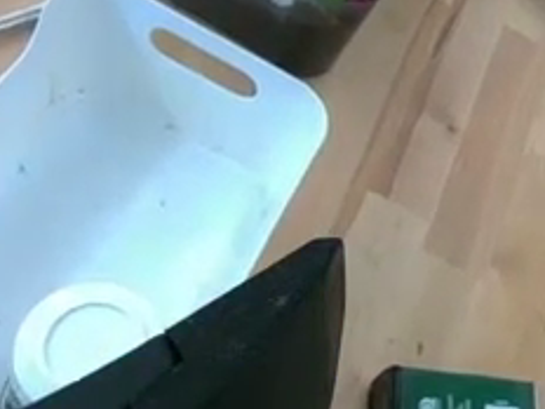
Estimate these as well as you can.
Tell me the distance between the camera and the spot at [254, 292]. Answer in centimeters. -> About 8.9 cm.
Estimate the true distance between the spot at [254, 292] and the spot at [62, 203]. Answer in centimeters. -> About 32.8 cm.
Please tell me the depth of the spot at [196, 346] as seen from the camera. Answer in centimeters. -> About 7.7 cm.
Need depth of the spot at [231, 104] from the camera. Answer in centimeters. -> About 40.3 cm.
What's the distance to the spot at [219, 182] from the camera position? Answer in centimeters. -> About 43.0 cm.
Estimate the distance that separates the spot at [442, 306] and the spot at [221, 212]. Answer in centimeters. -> About 13.3 cm.
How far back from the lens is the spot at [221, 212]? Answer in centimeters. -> About 42.1 cm.
